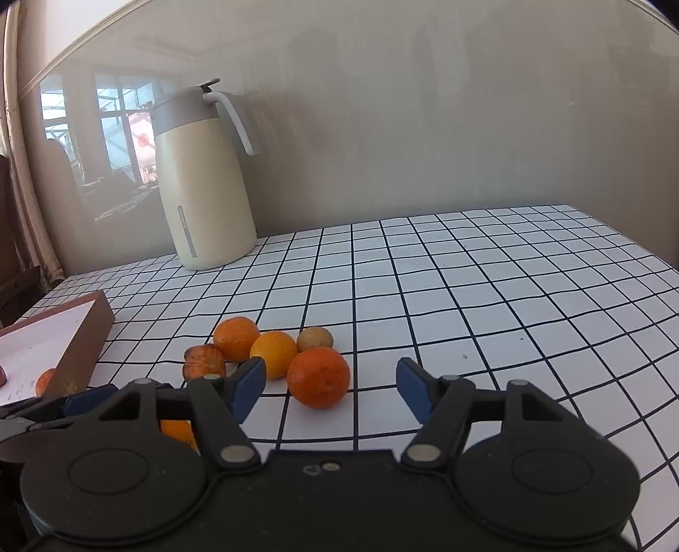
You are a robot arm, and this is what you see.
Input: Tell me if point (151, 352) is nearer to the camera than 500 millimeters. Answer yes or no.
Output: yes
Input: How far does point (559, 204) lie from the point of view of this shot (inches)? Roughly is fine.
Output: around 19 inches
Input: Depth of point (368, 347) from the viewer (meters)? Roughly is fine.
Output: around 0.24 meters
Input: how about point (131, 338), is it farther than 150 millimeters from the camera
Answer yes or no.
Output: yes
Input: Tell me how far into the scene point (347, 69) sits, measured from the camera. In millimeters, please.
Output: around 423 millimeters
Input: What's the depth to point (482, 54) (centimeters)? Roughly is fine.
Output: around 38 centimeters
